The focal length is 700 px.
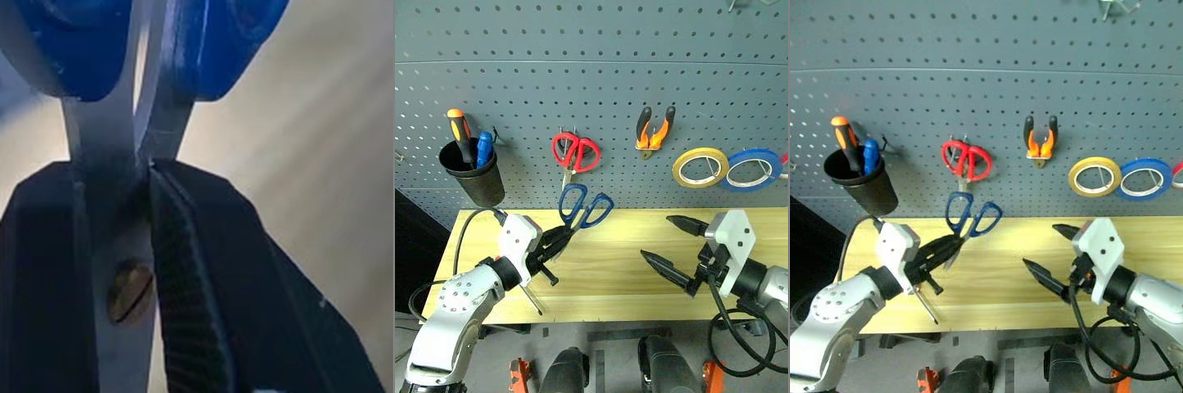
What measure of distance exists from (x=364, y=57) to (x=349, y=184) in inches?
4.02

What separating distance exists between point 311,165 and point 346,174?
17 millimetres

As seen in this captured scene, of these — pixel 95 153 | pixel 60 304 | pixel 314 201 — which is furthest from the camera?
pixel 314 201

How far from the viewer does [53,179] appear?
8.8 cm

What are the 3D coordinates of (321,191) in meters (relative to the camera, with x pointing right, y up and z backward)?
(0.059, 0.003, -0.355)

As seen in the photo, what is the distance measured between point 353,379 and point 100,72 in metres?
0.046

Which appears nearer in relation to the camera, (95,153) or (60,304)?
(60,304)

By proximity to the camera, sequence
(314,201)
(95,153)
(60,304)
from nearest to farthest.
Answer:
1. (60,304)
2. (95,153)
3. (314,201)

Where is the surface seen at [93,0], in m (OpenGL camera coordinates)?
(-0.013, 0.025, -0.085)

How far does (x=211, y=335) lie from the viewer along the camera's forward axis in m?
0.071

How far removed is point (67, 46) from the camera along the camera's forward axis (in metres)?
0.083

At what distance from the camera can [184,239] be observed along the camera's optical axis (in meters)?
0.082

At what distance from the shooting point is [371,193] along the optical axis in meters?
0.360

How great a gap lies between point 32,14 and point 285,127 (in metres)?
0.309

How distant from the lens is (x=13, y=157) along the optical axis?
13.14 inches

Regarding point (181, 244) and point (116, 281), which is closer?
point (181, 244)

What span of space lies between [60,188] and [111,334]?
0.090ft

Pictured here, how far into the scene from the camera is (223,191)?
0.091 metres

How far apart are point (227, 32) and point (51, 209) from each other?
1.60 inches

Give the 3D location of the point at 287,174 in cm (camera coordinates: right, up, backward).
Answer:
(4.3, 1.2, -35.8)

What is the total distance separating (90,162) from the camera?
9.5cm

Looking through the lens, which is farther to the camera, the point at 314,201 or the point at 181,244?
the point at 314,201

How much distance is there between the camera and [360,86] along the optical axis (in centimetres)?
40.7
